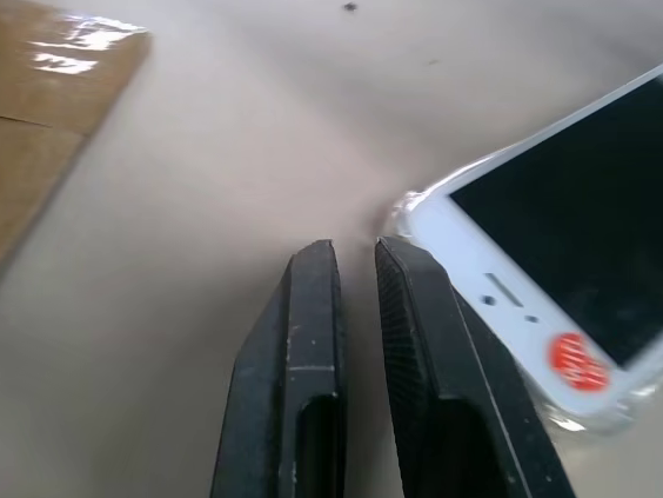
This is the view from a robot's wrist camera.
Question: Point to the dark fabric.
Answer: not found

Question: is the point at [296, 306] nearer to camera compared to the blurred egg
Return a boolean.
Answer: not in the image

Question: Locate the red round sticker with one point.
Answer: [576, 360]

